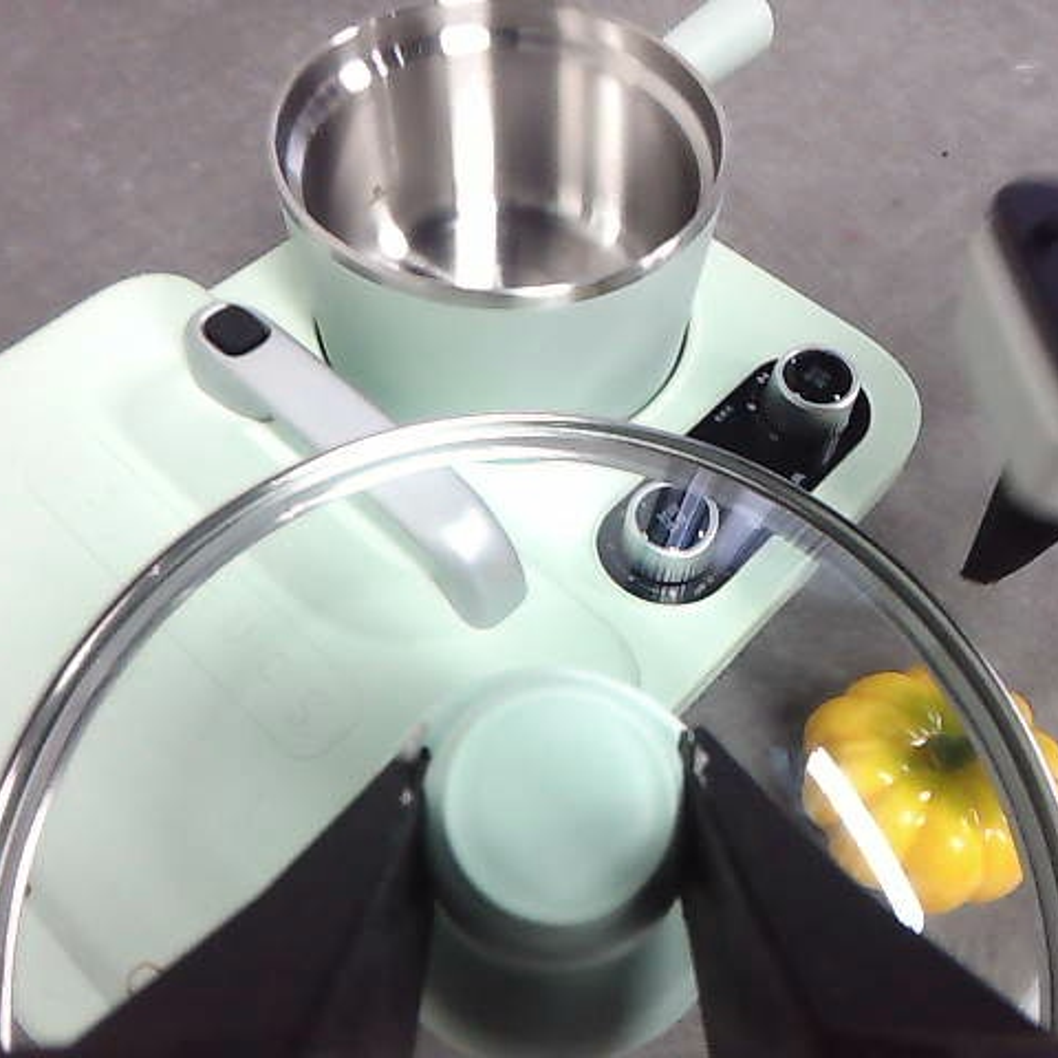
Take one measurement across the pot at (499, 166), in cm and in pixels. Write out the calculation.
Real size: about 14.1 cm
Opposite edges: (285, 210), (717, 210)
Apparent size = 717 - 285 = 432 px
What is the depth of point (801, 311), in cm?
42.5
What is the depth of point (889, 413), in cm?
39.6
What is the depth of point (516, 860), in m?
0.103
